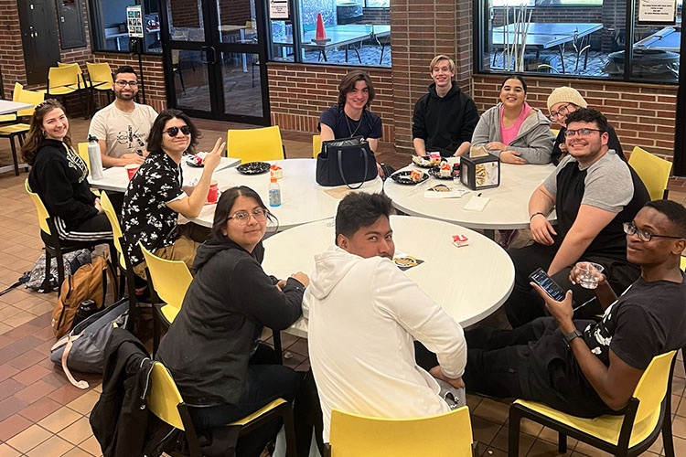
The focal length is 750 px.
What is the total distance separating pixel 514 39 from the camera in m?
7.52

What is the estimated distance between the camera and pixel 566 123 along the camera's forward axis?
3.88 meters

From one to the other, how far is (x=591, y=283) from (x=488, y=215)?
1.04 metres

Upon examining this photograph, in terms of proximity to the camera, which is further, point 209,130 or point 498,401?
point 209,130

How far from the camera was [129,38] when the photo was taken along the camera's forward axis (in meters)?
10.8

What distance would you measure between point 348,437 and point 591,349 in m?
0.98

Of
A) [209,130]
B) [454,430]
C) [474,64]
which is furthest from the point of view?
[209,130]

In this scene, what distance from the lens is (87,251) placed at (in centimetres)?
532

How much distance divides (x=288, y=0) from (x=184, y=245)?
217 inches

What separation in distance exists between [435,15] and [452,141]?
2.20 metres

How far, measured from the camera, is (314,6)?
8867 millimetres

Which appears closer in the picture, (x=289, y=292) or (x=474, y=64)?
(x=289, y=292)

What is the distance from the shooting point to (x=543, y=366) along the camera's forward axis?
2.83 m

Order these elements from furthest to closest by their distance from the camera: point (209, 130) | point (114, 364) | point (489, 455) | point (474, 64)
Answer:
point (209, 130)
point (474, 64)
point (489, 455)
point (114, 364)

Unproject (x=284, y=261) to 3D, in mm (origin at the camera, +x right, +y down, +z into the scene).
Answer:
(-272, 154, 3475)

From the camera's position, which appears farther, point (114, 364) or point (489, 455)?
point (489, 455)

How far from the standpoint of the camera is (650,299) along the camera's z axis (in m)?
2.48

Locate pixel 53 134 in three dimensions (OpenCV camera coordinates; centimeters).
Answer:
(-185, -60, 480)

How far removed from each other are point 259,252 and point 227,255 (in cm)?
66

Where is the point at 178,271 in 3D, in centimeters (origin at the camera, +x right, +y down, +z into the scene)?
(-73, 19, 333)

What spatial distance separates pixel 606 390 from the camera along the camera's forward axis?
2.54m

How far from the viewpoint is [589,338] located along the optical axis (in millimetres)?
2713

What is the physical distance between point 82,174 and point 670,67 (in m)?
5.04
